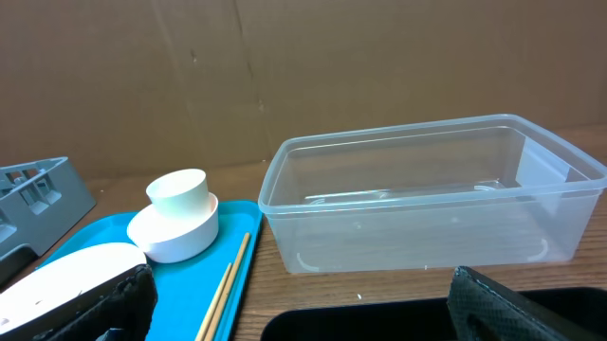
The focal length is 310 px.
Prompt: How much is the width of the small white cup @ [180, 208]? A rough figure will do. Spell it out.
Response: three inches

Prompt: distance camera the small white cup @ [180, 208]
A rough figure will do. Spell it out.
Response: fifteen inches

